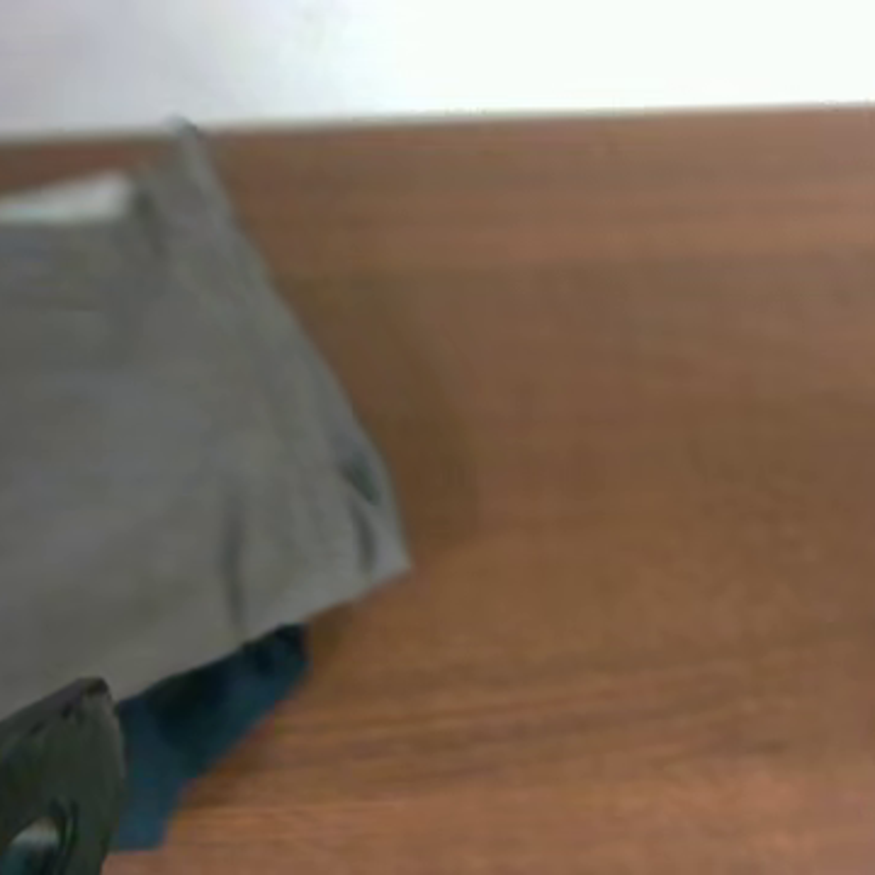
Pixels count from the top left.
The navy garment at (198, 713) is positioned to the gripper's left.
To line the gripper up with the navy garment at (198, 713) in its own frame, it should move 4.2 inches to the left and 5.1 inches down.
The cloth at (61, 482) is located 8.5 inches from the end effector's fingertips.
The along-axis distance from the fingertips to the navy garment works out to 5.1 inches.
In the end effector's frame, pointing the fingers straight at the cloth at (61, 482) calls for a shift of 5.7 inches to the left and 2.1 inches down.
